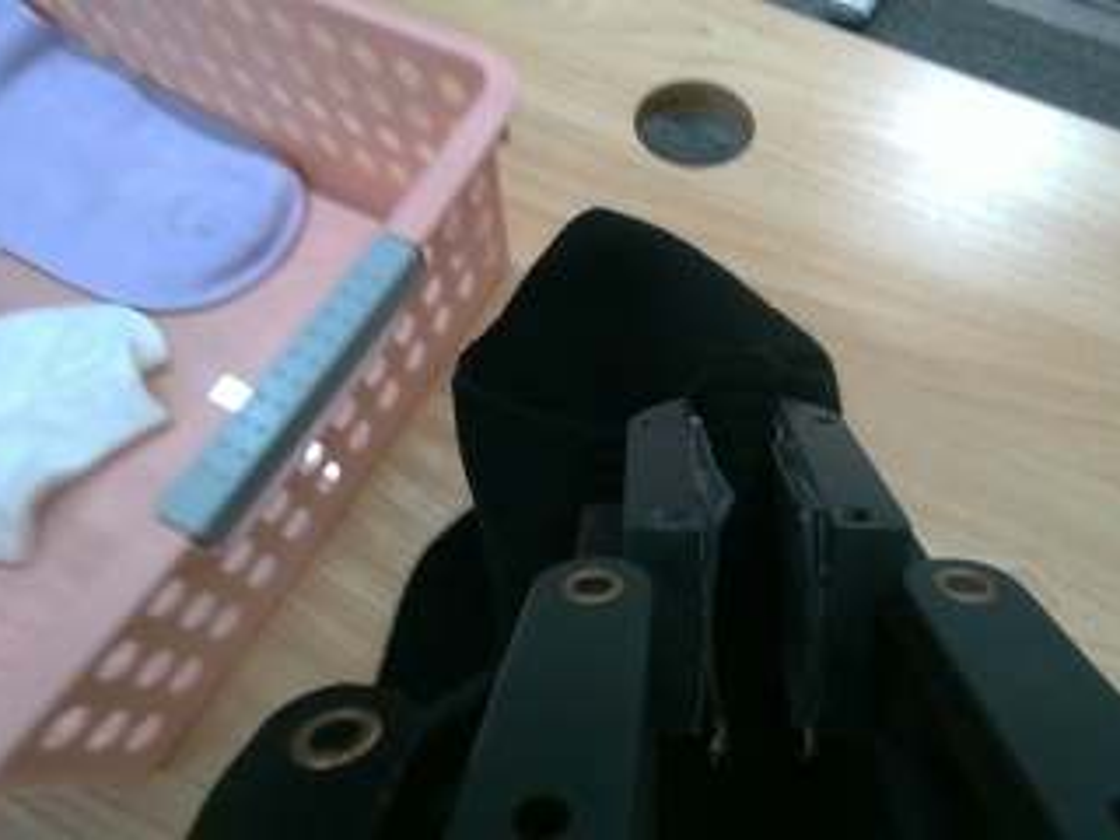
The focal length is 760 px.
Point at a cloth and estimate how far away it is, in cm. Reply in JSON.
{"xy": [85, 169], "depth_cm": 27.8}
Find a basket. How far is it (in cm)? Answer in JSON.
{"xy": [85, 642], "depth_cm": 13.8}
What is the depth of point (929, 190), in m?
0.303
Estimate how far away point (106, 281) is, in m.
0.261
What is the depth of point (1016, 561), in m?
0.241
